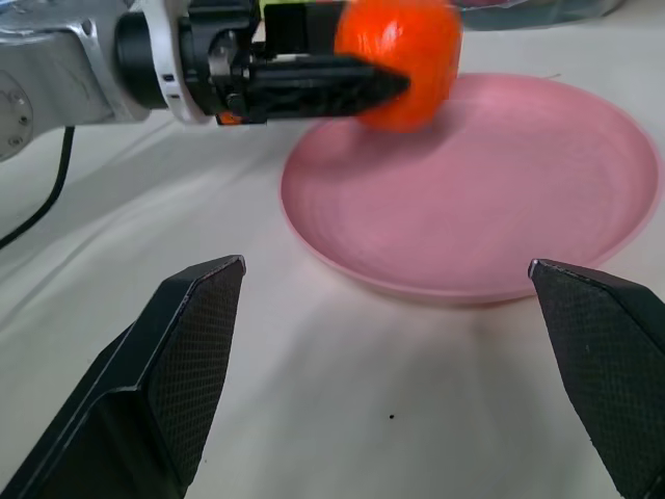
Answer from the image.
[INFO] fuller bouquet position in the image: Not in this picture
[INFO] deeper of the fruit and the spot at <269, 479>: The fruit
